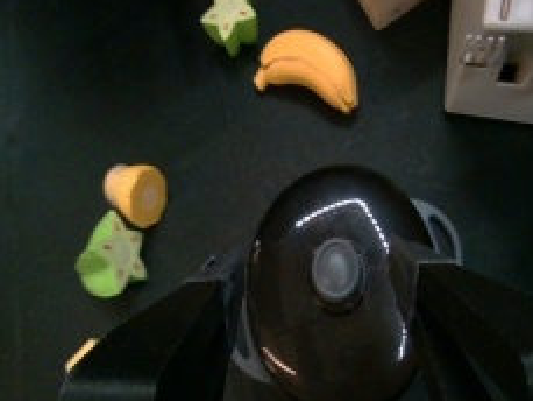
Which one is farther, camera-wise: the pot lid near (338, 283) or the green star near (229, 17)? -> the green star
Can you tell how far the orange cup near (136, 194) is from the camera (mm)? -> It's about 286 mm away.
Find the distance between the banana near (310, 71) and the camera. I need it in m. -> It's about 0.293 m away.
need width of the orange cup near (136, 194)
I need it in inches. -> 1.9 in, roughly.
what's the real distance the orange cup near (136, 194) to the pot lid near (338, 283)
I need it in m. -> roughly 0.182 m
